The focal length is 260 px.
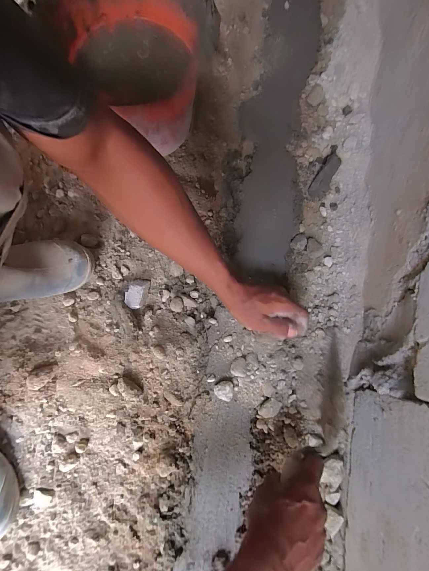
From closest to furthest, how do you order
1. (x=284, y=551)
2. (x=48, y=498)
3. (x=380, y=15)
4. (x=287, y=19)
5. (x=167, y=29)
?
(x=284, y=551) → (x=48, y=498) → (x=167, y=29) → (x=380, y=15) → (x=287, y=19)

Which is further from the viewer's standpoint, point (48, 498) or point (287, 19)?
point (287, 19)

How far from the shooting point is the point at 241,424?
41.4 centimetres

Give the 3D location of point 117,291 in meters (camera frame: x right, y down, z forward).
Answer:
(-0.180, 0.011, 0.483)

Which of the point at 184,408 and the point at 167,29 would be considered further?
the point at 167,29

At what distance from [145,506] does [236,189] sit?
559 mm

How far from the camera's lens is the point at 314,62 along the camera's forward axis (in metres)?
0.600

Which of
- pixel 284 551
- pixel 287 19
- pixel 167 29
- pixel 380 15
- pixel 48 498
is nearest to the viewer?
pixel 284 551

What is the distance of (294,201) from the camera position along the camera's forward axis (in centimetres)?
52.4

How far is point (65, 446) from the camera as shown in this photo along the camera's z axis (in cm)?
41.8

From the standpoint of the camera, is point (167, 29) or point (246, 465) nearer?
point (246, 465)

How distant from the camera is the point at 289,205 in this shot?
52.1cm

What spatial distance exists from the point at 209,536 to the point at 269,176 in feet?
2.047

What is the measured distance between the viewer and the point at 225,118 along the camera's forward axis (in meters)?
0.588

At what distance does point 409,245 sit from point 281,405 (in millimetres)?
306

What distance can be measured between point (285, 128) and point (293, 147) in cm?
5.2

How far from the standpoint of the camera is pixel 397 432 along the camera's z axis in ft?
1.056

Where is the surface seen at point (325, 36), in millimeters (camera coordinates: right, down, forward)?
(283, -635, 665)

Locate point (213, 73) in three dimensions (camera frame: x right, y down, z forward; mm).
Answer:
(-2, -504, 621)

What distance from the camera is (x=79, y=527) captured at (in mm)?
396

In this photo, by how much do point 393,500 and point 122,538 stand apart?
38.7cm

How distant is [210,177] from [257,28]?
42.6 cm

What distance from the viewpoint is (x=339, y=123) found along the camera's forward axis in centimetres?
56.9
